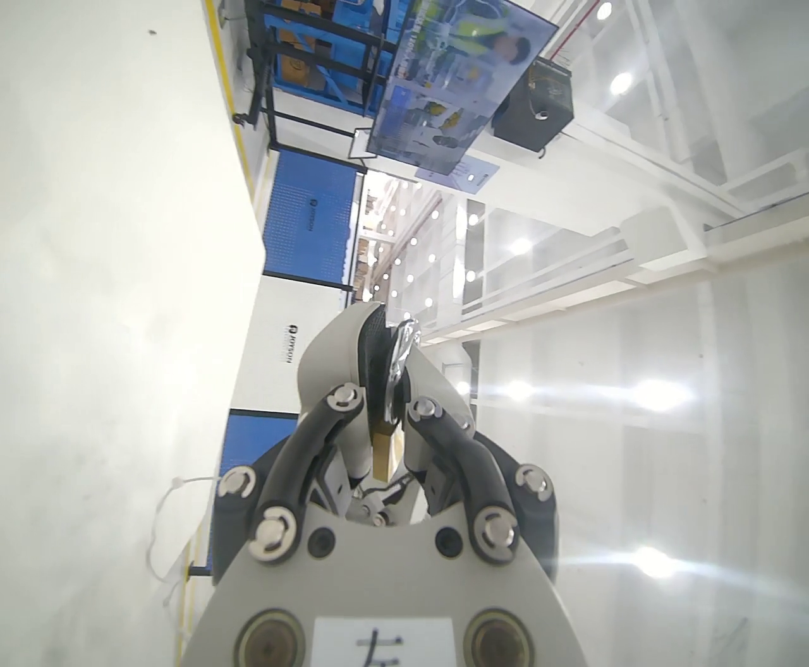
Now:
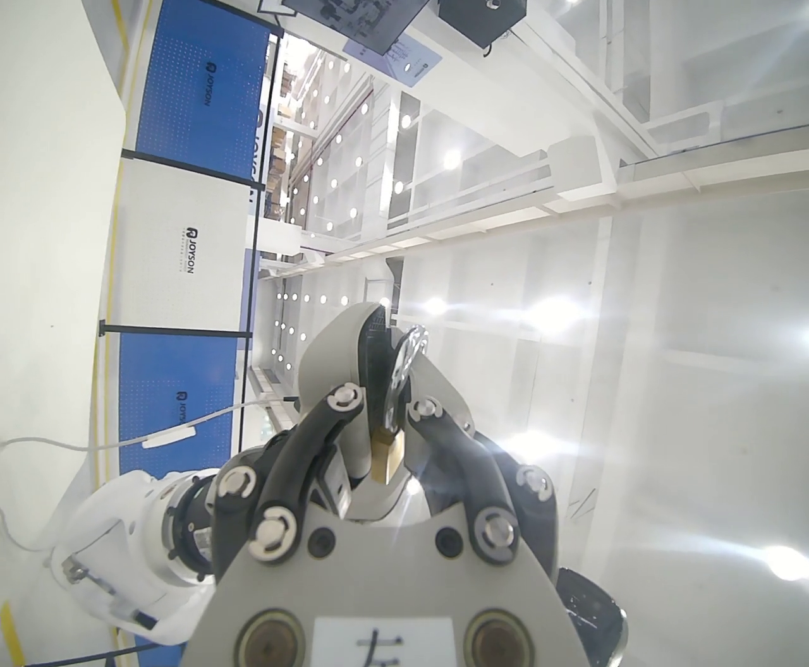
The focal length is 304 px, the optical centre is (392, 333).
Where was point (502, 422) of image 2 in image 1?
[618, 532]
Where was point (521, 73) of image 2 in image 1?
[578, 165]
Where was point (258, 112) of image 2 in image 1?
[348, 229]
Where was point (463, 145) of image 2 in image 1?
[530, 233]
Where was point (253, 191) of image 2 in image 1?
[342, 292]
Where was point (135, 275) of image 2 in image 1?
[246, 364]
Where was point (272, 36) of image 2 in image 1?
[358, 174]
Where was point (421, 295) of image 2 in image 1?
[501, 379]
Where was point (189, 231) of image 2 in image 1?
[291, 328]
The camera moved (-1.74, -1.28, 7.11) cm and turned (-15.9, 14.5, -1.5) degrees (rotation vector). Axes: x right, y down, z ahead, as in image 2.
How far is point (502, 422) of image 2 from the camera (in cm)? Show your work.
In image 1: (618, 532)
Lens distortion: too large to triangulate
Depth: about 743.4 cm
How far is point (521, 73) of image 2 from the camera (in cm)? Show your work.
In image 1: (578, 165)
Lens distortion: too large to triangulate
Depth: about 315.1 cm
